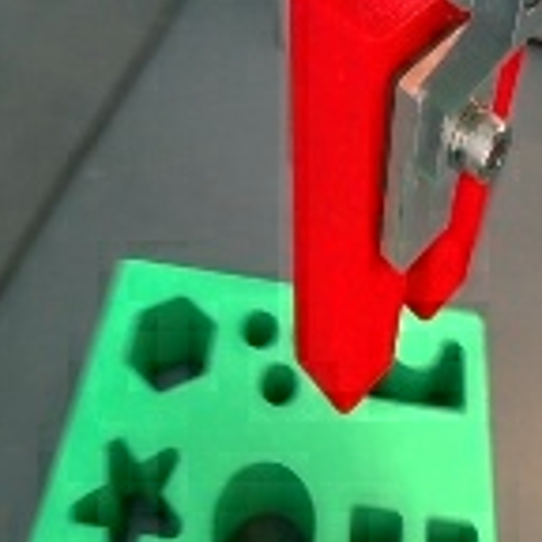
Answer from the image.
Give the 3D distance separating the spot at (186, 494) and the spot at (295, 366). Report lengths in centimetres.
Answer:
Approx. 8.2 centimetres.
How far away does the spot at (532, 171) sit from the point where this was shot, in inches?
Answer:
Approx. 19.6 inches.
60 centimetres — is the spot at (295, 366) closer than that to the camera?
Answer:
Yes.
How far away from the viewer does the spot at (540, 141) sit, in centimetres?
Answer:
Approx. 51.8 centimetres.
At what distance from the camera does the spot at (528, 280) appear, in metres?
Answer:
Approx. 0.437 metres.
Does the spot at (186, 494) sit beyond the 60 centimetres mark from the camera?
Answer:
No.
